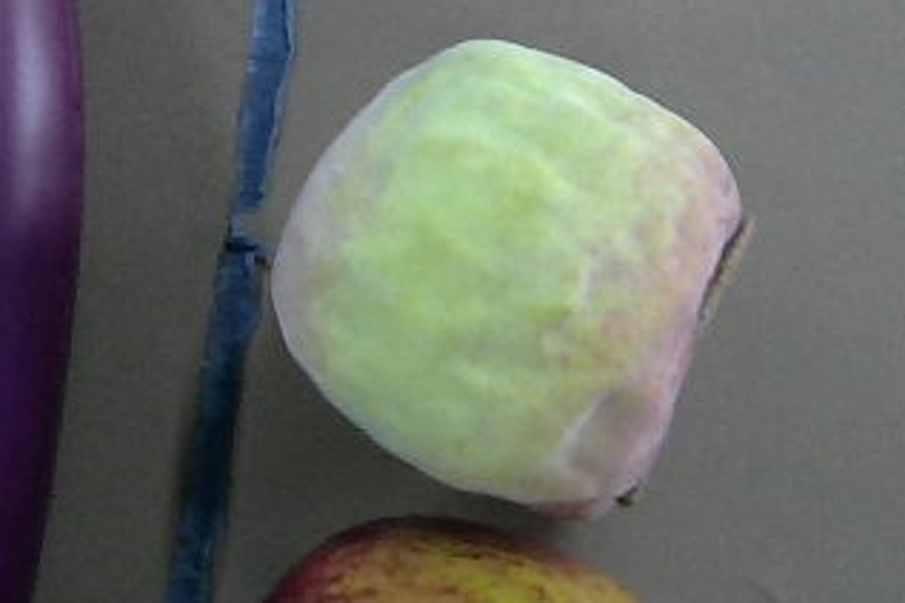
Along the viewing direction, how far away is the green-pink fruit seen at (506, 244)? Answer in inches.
around 7.4 in
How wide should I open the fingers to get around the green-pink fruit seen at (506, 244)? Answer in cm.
around 6.3 cm
